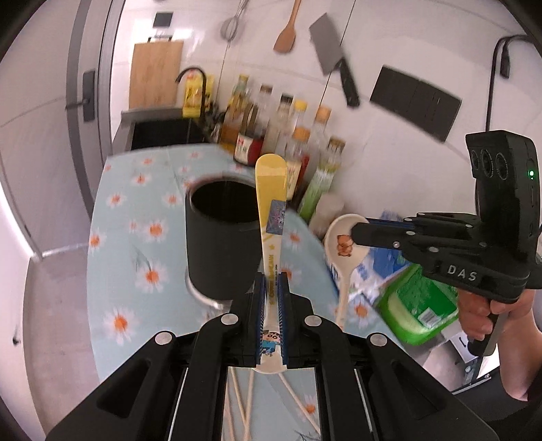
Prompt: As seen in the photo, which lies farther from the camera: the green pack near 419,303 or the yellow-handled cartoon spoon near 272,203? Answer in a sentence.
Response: From the camera's viewpoint, the farther of the green pack near 419,303 and the yellow-handled cartoon spoon near 272,203 is the green pack.

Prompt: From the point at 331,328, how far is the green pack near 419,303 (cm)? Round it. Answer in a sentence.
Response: The point at 331,328 and the green pack near 419,303 are 33 cm apart.

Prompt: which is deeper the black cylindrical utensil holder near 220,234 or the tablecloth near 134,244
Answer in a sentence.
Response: In this photo, of the black cylindrical utensil holder near 220,234 and the tablecloth near 134,244, the more distant one is the tablecloth.

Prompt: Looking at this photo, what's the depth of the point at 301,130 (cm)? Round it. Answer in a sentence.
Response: The estimated depth of the point at 301,130 from the camera is 40 cm.

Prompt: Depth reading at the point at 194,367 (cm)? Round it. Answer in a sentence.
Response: From the viewpoint of this photo, the point at 194,367 is 5 cm away.

